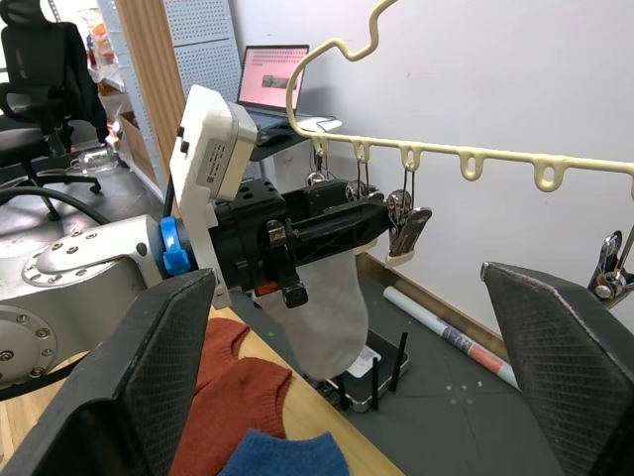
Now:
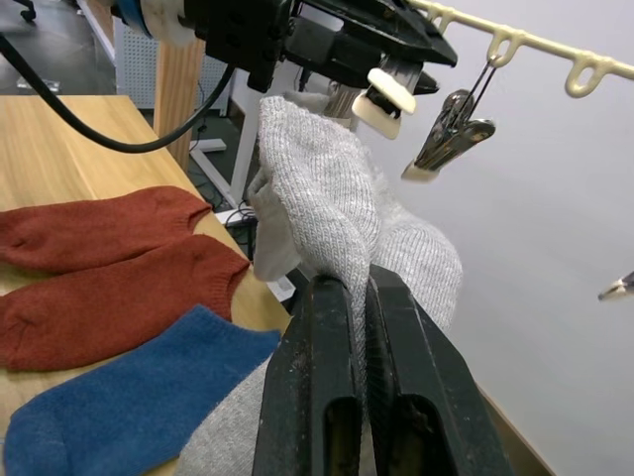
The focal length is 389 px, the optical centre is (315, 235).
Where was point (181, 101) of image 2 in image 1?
hidden
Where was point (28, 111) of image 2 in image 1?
hidden
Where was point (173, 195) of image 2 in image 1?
[215, 327]
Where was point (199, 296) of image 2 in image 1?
[251, 418]
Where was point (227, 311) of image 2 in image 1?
[278, 427]
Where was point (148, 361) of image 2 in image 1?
out of view
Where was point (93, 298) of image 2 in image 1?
hidden
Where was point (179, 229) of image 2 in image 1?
[225, 358]
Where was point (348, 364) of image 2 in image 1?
on the gripper
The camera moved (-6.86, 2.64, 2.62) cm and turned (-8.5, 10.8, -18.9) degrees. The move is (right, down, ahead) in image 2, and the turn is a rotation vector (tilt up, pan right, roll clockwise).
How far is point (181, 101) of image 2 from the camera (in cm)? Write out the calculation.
Same point in image 1: hidden, so can't triangulate
Depth ≈ 45.6 cm
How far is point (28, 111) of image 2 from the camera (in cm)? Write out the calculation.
Same point in image 1: hidden, so can't triangulate
Depth ≈ 42.5 cm
